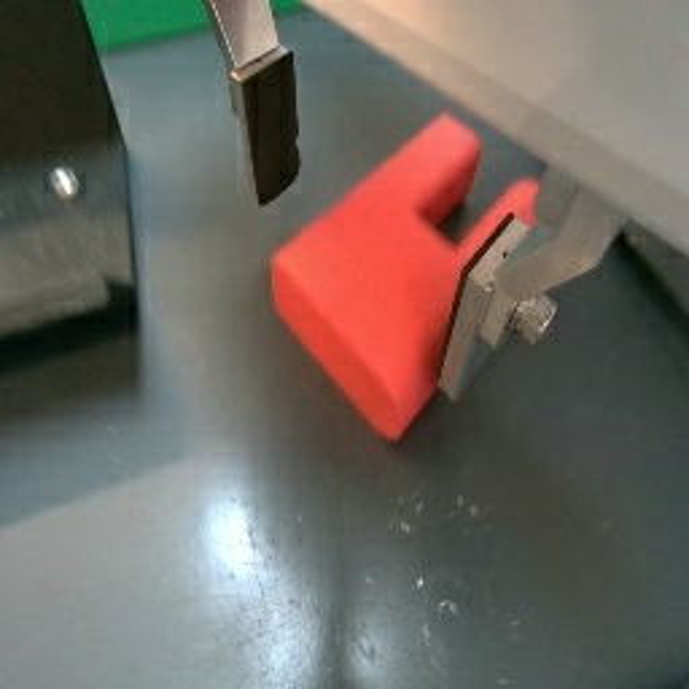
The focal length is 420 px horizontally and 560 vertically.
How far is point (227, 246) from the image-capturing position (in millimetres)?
179

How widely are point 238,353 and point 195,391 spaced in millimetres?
18

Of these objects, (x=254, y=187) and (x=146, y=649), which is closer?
(x=146, y=649)

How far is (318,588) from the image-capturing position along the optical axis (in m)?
0.122

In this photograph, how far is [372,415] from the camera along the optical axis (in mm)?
142

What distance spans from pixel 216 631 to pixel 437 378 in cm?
8.6

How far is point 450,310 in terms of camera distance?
139mm

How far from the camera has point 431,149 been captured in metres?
0.177

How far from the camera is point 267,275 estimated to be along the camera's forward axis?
17.3 cm

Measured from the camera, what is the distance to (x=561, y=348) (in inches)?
6.48

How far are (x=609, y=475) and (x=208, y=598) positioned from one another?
134 millimetres

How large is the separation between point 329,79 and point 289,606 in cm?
20.8

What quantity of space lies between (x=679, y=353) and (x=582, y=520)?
0.251 ft

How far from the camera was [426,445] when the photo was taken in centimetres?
14.4

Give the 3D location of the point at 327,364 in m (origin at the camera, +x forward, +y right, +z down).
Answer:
(0.151, -0.003, 0.005)

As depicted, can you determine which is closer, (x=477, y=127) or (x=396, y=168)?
(x=396, y=168)

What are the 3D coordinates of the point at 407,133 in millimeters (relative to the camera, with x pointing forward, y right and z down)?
(220, 37, -83)

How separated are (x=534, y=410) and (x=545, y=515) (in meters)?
0.029

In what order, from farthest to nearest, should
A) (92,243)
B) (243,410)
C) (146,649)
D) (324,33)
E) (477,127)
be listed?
(324,33) → (477,127) → (92,243) → (243,410) → (146,649)

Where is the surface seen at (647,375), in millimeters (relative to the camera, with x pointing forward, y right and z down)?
(161, 120, 9)

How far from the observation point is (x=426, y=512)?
134 mm

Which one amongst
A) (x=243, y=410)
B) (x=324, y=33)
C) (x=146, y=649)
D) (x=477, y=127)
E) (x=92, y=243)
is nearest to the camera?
(x=146, y=649)

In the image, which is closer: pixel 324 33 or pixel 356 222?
pixel 356 222
